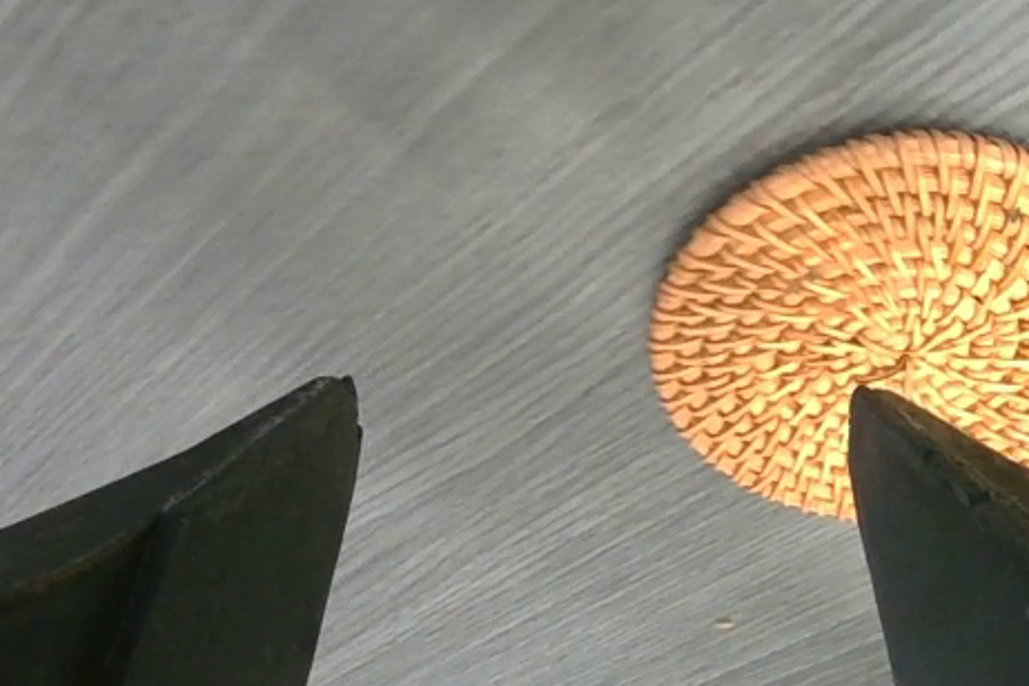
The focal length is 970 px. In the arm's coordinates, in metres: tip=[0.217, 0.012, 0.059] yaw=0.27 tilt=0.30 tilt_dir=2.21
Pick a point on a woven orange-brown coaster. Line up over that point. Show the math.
Woven orange-brown coaster: at (920, 268)
Where the gripper would land: (630, 242)
Offset right in the image ≈ 0.054 m
Offset up in the image ≈ 0.002 m
Image right, in the arm's axes = (cos(yaw), sin(yaw)) = (cos(0.27), sin(0.27)) = (0.964, 0.267)
Image up, in the arm's axes = (-sin(yaw), cos(yaw)) = (-0.267, 0.964)
Move = offset right * image right + offset up * image up = 0.054 * (0.964, 0.267) + 0.002 * (-0.267, 0.964) = (0.052, 0.016) m
Target = tip + move = (0.217, 0.012) + (0.052, 0.016) = (0.269, 0.028) m
Length of the move = sqrt(0.052^2 + 0.016^2) = 0.054 m
Already lined up (within 0.02 m)? 0.054 >= 0.02, so no
